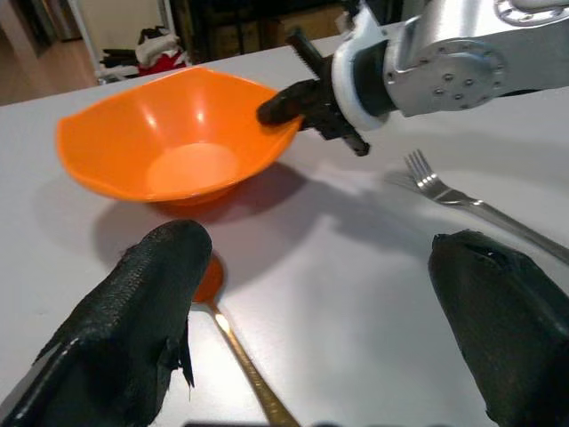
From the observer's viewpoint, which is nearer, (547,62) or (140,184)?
(547,62)

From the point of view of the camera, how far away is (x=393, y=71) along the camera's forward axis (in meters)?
0.213

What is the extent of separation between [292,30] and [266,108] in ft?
0.241

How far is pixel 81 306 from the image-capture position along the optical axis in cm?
6.2

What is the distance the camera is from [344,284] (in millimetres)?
248

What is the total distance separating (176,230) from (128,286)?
0.068ft

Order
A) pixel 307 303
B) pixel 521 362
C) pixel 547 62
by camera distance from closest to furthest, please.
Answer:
1. pixel 521 362
2. pixel 547 62
3. pixel 307 303

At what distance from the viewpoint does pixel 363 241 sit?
27.7 centimetres

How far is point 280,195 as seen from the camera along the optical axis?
320mm

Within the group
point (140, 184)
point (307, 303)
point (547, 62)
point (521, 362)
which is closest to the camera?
point (521, 362)

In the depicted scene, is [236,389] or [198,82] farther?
[198,82]

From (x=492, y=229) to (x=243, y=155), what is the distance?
0.746 ft

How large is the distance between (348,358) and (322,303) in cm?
4.0

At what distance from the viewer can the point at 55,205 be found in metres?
0.317

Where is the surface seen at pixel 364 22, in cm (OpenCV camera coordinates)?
(5.4, -13.8, 25.5)

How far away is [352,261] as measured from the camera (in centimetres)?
26.3

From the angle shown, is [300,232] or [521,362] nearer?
[521,362]

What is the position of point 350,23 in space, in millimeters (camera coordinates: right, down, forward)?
(45, -140, 260)

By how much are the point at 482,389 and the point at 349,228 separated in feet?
0.695

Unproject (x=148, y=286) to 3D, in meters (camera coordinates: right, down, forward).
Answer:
(-0.026, 0.013, 0.067)

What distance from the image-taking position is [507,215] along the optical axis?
0.951ft

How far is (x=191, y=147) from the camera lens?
1.237 feet

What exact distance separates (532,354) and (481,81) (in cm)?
17.5
